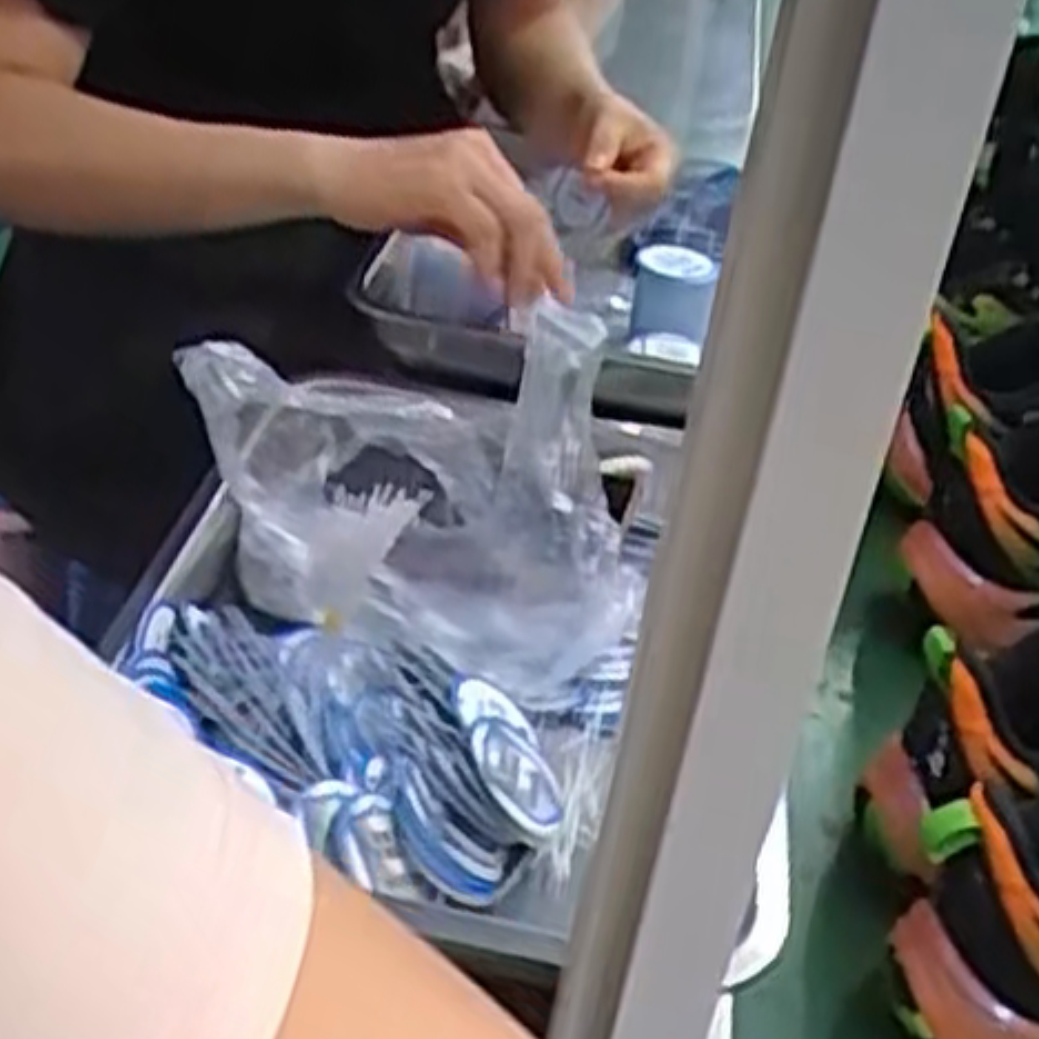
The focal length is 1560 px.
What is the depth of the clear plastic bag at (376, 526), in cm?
65.3
